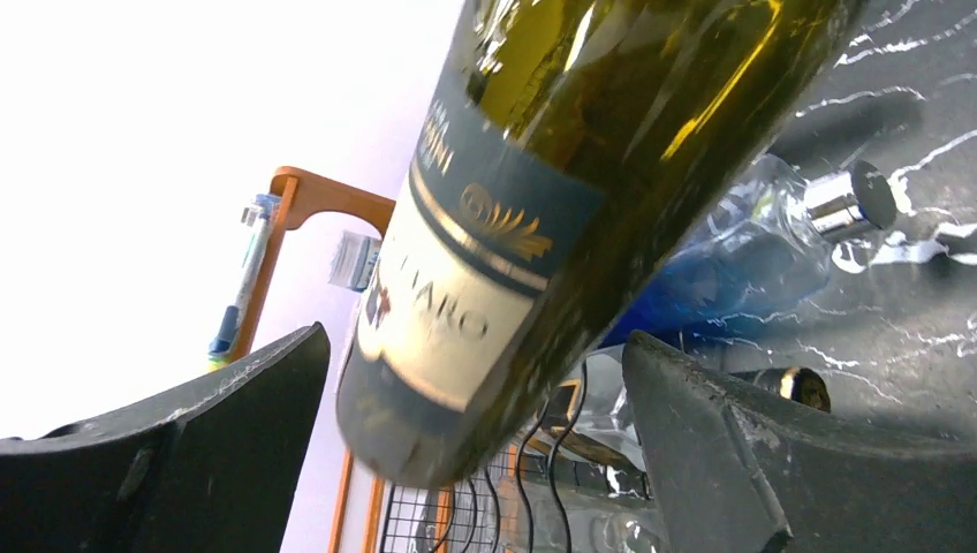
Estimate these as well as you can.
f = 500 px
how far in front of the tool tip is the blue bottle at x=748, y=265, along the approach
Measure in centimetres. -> approximately 9.7 cm
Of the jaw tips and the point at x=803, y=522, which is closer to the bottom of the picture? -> the point at x=803, y=522
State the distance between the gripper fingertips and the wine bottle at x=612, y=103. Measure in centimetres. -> approximately 8.2 cm
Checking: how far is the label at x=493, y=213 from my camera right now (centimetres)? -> approximately 10.5 cm
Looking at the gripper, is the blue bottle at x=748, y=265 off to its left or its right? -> right
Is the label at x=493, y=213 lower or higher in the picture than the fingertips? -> higher
